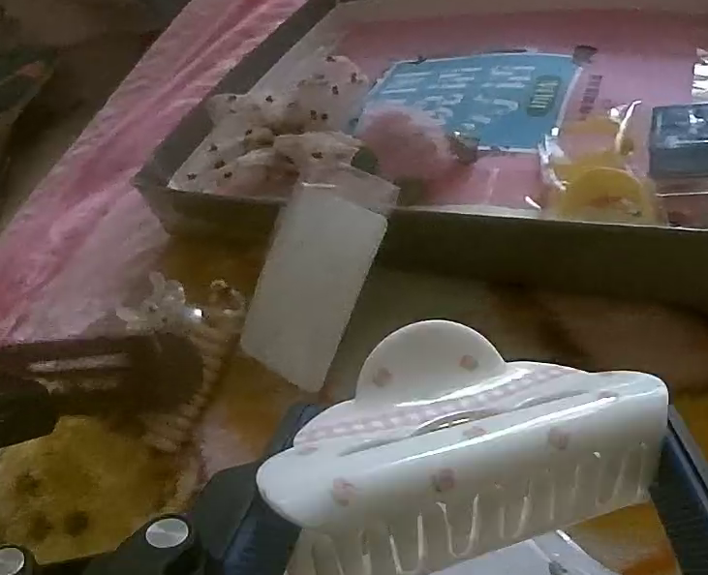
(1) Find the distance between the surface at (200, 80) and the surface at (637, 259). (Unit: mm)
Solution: ~408 mm.
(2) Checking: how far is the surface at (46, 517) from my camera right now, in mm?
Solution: ~227 mm.
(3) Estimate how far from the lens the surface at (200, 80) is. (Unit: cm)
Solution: ~47.2 cm.
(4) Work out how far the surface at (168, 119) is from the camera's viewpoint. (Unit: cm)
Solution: ~44.9 cm.
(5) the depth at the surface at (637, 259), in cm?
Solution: ~17.2 cm.
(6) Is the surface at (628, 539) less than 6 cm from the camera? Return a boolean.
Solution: False
